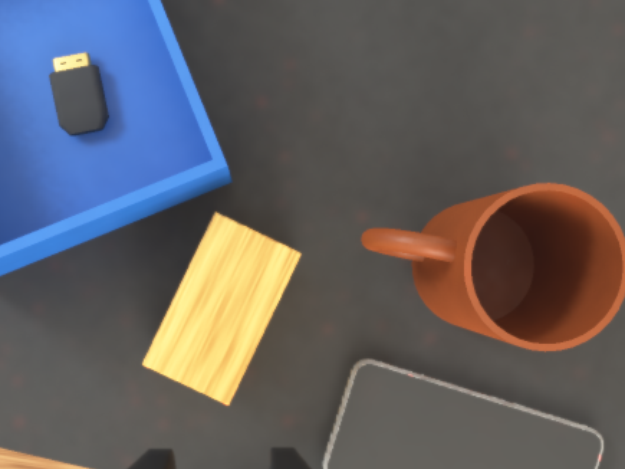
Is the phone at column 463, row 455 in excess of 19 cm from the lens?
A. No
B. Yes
B.
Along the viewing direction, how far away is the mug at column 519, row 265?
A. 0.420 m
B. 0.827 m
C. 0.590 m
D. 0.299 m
A.
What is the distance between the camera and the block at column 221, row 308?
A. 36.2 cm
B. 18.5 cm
A.
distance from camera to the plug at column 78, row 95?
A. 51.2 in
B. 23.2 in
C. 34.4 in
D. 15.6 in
D.
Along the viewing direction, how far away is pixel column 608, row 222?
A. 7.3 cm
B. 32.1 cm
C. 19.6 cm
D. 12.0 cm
B.
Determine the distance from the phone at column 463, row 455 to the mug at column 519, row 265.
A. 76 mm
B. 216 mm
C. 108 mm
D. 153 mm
C.
